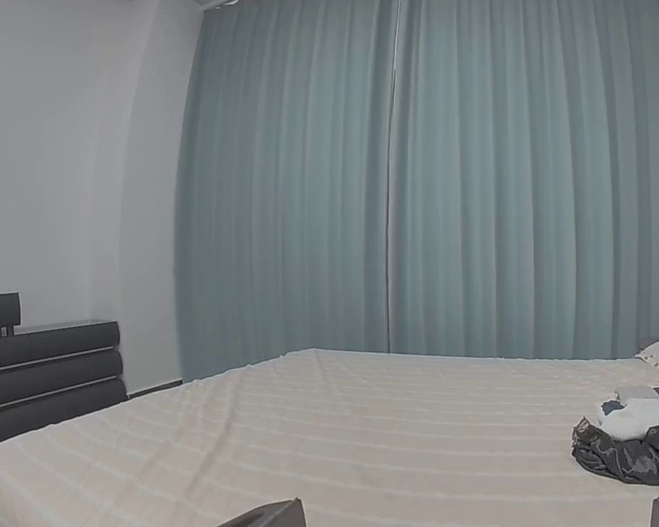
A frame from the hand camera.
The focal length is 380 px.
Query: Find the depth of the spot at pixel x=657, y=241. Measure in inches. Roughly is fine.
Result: 55 in
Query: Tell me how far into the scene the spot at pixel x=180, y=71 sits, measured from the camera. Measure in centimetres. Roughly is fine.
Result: 284 cm
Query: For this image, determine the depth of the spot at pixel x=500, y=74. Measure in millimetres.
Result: 1820 mm
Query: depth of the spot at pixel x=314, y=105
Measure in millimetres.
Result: 2350 mm
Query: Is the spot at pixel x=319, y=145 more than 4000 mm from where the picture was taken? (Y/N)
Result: N
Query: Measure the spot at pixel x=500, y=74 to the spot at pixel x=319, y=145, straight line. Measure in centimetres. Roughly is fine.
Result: 110 cm
